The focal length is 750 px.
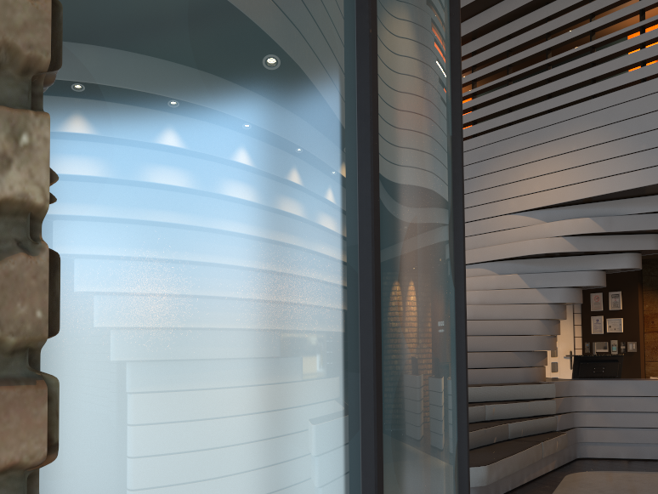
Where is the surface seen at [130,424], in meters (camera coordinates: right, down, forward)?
(-0.22, 0.20, 0.83)

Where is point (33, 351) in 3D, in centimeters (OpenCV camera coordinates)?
(-20, 7, 50)

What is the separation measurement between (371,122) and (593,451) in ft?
27.3

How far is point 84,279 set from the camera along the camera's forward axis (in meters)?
0.81

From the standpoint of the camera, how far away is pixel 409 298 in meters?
1.30

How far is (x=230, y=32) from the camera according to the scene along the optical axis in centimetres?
98

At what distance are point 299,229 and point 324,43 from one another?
289mm

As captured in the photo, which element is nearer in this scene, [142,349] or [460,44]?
[142,349]

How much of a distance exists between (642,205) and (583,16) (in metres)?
2.15

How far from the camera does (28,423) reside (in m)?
0.48

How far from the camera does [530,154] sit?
28.5ft

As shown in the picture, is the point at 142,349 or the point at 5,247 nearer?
the point at 5,247

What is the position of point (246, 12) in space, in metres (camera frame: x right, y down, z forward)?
(-0.11, -0.31, 1.01)

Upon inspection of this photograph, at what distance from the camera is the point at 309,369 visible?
3.39 feet

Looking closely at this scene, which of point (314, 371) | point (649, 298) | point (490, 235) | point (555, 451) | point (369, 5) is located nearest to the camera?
point (314, 371)

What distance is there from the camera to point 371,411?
111 centimetres

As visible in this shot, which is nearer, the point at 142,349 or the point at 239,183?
the point at 142,349

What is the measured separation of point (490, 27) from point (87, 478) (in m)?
9.40

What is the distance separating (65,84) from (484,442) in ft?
21.9

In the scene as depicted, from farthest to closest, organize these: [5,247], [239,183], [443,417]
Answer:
[443,417] → [239,183] → [5,247]

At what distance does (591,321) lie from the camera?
11.2m

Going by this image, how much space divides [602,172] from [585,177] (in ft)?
0.69

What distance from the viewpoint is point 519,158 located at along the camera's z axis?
882cm
